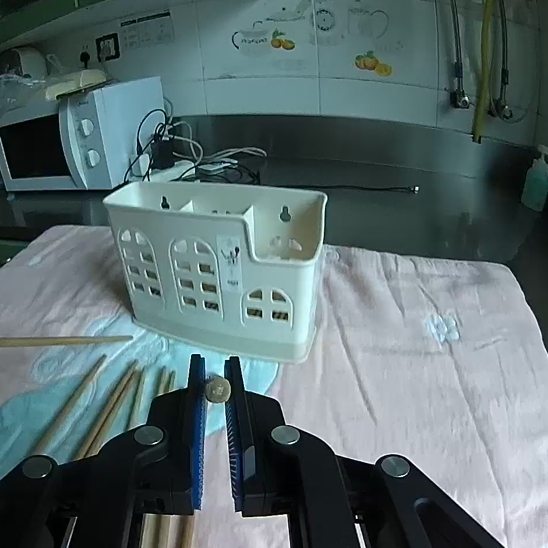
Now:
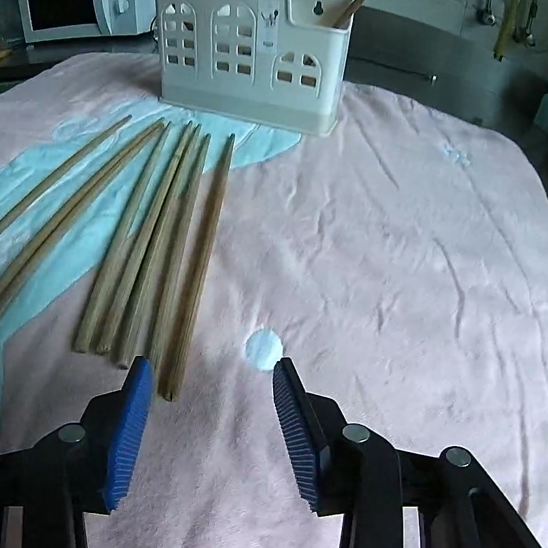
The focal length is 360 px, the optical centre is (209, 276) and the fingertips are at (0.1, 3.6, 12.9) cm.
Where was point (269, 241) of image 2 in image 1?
[242, 533]
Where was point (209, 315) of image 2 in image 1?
out of view
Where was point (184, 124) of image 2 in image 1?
[159, 367]
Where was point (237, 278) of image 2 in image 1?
out of view
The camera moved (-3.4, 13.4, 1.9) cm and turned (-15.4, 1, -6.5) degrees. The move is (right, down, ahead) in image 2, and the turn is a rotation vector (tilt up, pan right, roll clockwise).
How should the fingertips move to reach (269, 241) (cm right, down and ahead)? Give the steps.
Match in image 1: (242, 533)
Lens distortion: too large to triangulate
Depth ≈ 21.2 cm
Right of the camera = (x - centre x) · depth / focal length = (269 - 209) · 21.2 / 360 = 3.5 cm
Down from the camera = (y - centre y) · depth / focal length = (241 - 276) · 21.2 / 360 = -2.1 cm
Offset = (right, down, depth) - fingertips = (3.5, -2.1, 21.2) - (0.1, 3.6, 12.9) = (3.4, -5.7, 8.3) cm
If I closed now, would that point be between the fingertips? no
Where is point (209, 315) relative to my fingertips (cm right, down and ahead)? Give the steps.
Match in image 1: out of view, so can't triangulate
Depth ≈ 18.0 cm
Right of the camera = (x - centre x) · depth / focal length = (209 - 209) · 18.0 / 360 = 0.0 cm
Down from the camera = (y - centre y) · depth / focal length = (315 - 276) · 18.0 / 360 = 1.9 cm
Offset = (right, down, depth) - fingertips = (0.0, 1.9, 18.0) - (0.1, 3.6, 12.9) = (-0.1, -1.7, 5.1) cm
If I closed now, would that point be between the fingertips? no
